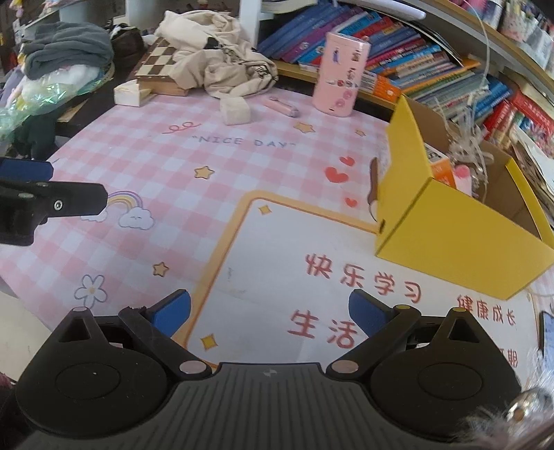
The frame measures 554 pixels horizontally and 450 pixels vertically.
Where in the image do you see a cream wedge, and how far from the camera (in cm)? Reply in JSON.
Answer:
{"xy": [128, 91], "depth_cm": 40.8}

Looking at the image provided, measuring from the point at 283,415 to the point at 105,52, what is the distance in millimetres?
645

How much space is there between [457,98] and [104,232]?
2.482ft

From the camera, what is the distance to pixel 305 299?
0.23 m

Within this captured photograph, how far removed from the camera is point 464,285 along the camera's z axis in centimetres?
25.1

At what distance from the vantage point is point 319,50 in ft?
1.64

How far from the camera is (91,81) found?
40.1 centimetres

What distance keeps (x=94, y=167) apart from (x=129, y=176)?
74mm

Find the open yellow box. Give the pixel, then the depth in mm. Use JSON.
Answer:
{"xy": [450, 242], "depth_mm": 213}

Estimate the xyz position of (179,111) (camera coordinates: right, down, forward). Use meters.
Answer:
(-0.161, -0.217, 0.418)

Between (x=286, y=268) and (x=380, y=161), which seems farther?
(x=380, y=161)

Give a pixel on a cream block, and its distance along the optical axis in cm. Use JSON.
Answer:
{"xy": [235, 110], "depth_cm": 38.2}

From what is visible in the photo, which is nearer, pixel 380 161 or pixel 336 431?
pixel 336 431

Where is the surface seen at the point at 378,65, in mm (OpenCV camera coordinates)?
(261, -388, 477)

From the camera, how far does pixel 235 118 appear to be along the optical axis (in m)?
0.39

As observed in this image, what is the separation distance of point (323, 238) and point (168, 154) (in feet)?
0.79

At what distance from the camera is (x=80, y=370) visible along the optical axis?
44 millimetres

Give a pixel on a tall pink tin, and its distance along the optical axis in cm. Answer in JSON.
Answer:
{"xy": [341, 74], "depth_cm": 39.7}

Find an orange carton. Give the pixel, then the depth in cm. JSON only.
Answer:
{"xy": [441, 170], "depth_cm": 22.9}

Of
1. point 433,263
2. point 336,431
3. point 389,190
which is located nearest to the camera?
point 336,431

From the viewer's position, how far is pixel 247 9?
1.302 feet

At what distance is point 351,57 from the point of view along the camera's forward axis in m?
0.36

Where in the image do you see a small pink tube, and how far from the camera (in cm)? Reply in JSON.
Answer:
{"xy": [280, 106], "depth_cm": 43.7}
